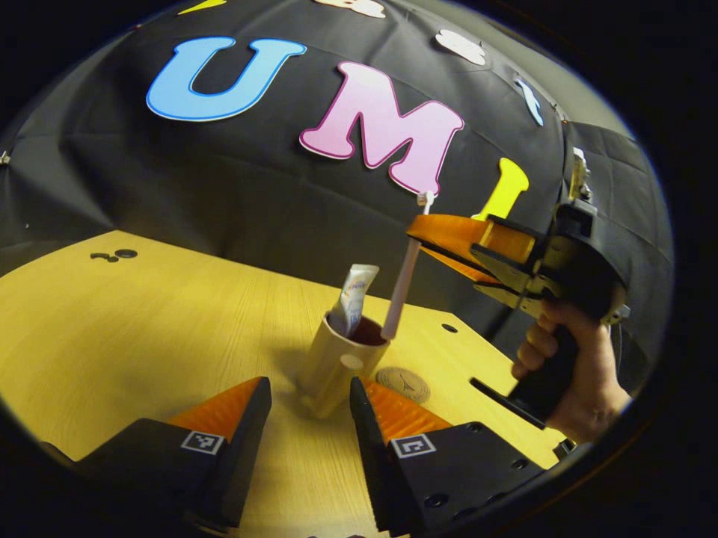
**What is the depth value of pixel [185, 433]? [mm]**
Looks like 51 mm.

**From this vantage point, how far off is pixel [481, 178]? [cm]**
Roughly 56.9 cm.

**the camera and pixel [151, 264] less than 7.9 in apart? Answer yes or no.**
No

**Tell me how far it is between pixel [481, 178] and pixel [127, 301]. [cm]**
That's roughly 82.6 cm.

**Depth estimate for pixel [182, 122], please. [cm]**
It's 30.2 cm away.

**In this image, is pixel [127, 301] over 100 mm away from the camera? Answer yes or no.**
Yes

